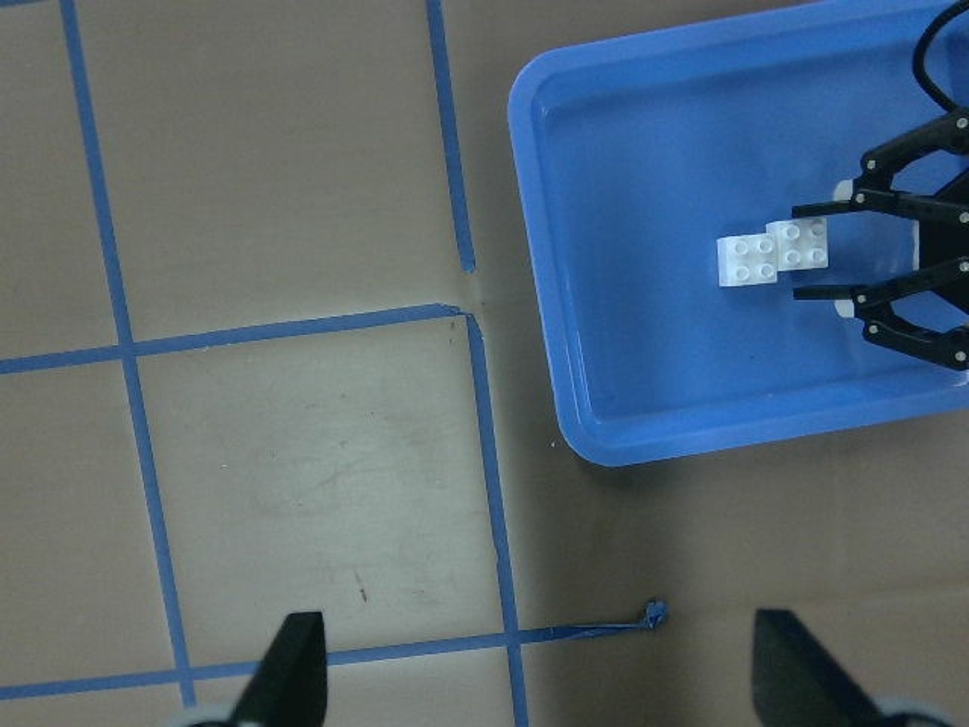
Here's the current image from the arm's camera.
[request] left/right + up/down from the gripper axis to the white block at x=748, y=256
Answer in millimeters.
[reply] Right 155 millimeters; up 97 millimeters
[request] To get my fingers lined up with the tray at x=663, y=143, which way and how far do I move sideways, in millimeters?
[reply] Right 103 millimeters
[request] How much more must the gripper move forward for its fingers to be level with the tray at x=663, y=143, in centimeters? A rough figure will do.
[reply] 32 centimeters
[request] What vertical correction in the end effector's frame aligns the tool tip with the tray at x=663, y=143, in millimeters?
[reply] Up 172 millimeters
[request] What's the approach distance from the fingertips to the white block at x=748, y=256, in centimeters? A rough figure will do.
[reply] 30 centimeters
